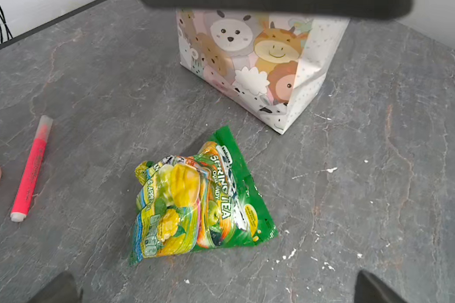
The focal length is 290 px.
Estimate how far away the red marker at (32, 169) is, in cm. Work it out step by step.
True size ≈ 13.2 cm
Endpoints: (16, 222), (49, 117)
Size in pixels = √((49 − 16)² + (222 − 117)²) = 110 px
Distance from the camera = focal length × true size ÷ size in pixels = 290 × 13.2 ÷ 110 = 34.8 cm
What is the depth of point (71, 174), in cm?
36.8
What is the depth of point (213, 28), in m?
0.351
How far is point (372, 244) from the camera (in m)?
0.346
